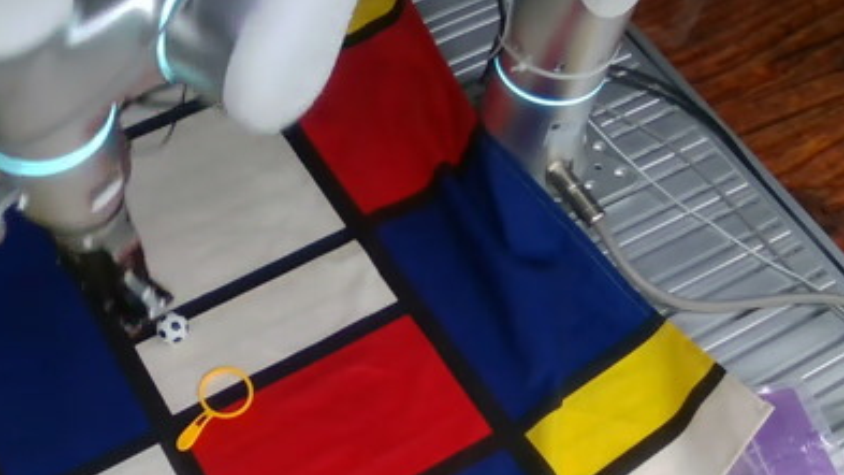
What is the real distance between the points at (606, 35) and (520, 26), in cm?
8.7
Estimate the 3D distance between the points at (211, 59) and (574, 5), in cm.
49.0
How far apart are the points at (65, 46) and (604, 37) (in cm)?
61.0
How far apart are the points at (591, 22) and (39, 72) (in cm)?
59.4
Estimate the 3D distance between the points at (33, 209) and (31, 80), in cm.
14.8
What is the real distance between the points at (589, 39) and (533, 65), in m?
0.067
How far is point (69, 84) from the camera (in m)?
0.637
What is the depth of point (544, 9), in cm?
98.6
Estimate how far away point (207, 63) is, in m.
0.624
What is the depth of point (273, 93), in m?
0.626
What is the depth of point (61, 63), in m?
0.618
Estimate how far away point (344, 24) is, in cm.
64.3
